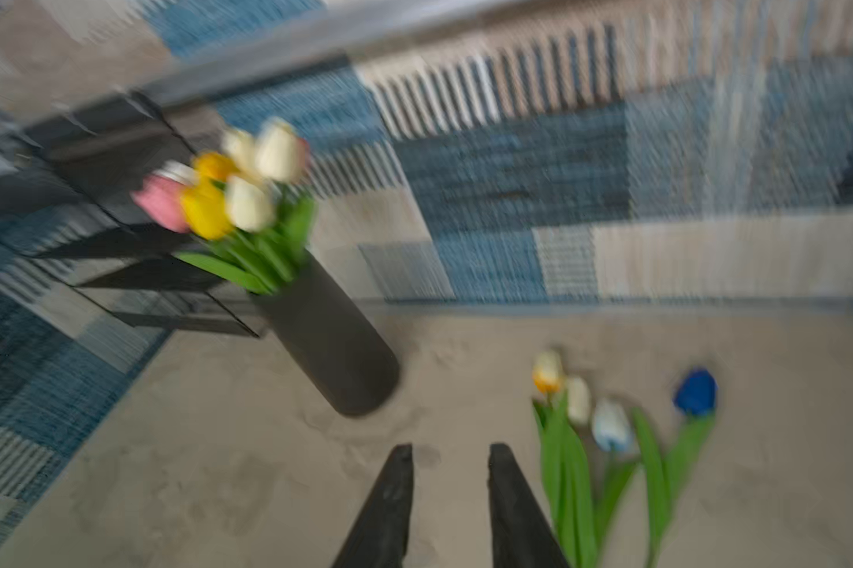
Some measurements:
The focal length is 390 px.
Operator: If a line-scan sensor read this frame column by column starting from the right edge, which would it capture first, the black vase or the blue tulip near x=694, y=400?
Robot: the blue tulip
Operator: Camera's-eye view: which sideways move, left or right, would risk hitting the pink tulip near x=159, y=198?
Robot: left
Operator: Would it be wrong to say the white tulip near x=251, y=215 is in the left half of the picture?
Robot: no
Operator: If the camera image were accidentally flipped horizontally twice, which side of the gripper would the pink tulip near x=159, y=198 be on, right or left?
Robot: left
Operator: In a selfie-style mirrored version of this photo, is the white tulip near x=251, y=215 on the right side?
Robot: yes
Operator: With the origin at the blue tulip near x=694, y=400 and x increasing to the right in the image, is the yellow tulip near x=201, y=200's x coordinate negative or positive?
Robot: negative
